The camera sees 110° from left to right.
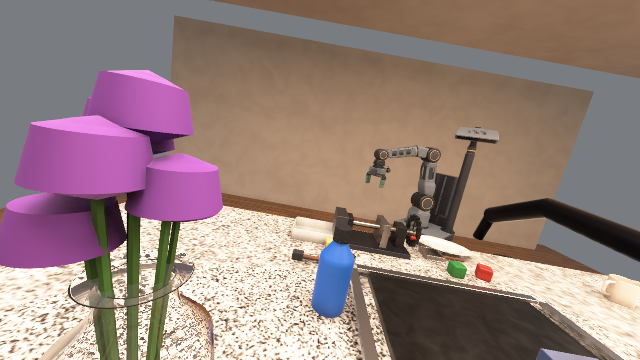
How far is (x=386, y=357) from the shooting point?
48.4 cm

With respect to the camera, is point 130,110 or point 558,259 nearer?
point 130,110

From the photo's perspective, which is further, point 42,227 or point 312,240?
point 312,240

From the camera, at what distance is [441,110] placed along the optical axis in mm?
4016

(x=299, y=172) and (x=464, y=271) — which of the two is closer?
(x=464, y=271)

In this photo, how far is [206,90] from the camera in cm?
408.5

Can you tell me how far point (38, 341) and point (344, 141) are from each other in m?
4.014

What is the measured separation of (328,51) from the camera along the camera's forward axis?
3909mm

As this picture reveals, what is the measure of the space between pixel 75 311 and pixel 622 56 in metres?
5.069

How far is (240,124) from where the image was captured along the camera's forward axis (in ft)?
13.682

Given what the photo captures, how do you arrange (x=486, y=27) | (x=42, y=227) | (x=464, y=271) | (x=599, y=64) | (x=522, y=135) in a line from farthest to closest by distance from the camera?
(x=522, y=135) → (x=599, y=64) → (x=486, y=27) → (x=464, y=271) → (x=42, y=227)

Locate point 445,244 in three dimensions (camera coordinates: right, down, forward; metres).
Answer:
(0.673, 0.346, 1.202)

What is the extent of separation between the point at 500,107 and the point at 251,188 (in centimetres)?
478.3

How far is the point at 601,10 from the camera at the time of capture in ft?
6.845

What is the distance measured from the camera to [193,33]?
3928 mm

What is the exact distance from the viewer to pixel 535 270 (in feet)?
3.573

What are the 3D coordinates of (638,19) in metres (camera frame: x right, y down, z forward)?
(3.003, -1.513, 2.113)

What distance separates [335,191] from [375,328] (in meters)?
3.780

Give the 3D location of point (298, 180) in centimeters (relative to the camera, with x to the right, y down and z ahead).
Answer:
(-41.4, 1.0, 431.7)

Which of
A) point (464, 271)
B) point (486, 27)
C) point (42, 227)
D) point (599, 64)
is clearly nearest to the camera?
point (42, 227)

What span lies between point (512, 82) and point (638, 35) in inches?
62.73

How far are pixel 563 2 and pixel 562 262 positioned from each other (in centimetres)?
418.6

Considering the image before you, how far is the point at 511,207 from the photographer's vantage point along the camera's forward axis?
19.70 inches
